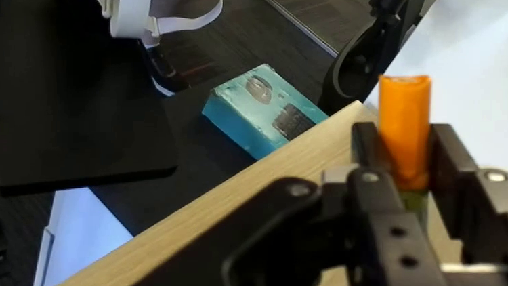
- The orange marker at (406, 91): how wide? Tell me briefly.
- 1.6 centimetres
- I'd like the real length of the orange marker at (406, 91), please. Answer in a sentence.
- It comes to about 3.7 centimetres.
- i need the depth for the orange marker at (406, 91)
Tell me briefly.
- About 15.7 centimetres from the camera.
